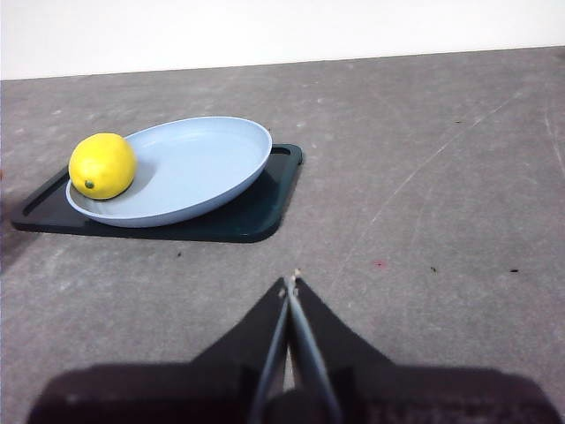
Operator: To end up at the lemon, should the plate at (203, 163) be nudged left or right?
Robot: Left
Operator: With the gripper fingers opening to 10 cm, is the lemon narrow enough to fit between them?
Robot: Yes
